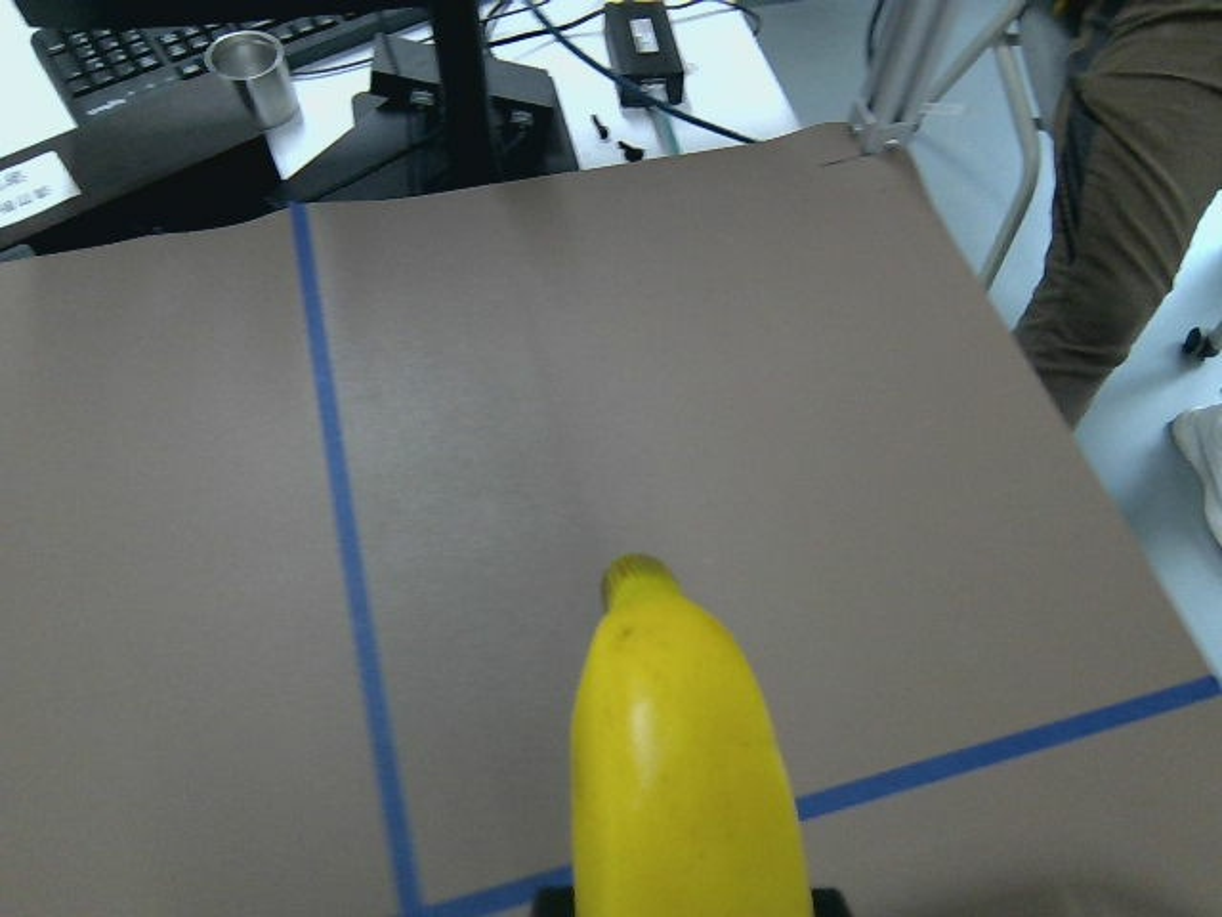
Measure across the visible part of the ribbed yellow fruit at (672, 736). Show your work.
True size ~ 3.5 cm
Opposite edges: (571, 736), (774, 736)
Size in pixels = 774 - 571 = 203 px
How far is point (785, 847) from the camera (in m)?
0.134
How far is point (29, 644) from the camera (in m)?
0.416
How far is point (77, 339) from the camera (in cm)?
49.7
